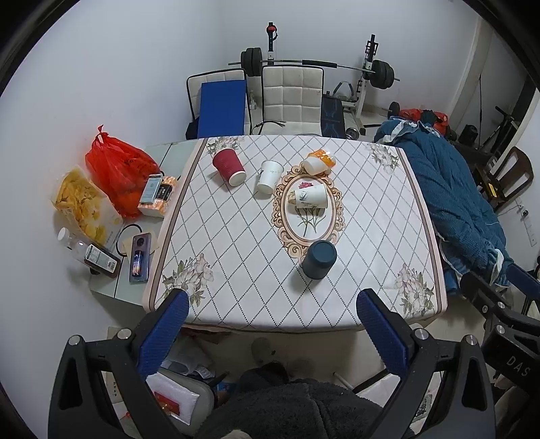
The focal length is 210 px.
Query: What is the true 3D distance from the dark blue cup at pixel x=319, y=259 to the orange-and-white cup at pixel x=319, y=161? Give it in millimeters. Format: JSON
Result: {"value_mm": 339}
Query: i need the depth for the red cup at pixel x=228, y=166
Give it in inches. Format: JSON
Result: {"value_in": 24.0}
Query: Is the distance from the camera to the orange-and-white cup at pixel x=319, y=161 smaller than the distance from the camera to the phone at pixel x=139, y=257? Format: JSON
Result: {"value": false}
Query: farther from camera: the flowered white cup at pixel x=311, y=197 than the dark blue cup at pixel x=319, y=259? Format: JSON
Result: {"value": true}
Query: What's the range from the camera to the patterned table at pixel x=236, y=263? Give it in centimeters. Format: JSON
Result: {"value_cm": 53.0}
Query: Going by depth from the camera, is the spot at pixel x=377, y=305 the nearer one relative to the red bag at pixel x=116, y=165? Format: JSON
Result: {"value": true}
